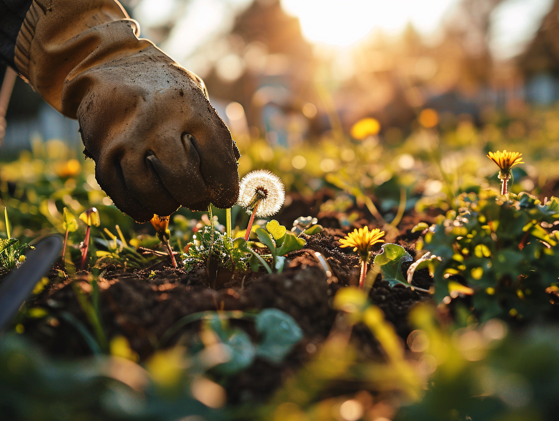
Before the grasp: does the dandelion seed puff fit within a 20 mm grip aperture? No
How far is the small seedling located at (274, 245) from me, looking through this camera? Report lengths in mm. 339 mm
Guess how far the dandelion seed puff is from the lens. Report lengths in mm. 367 mm
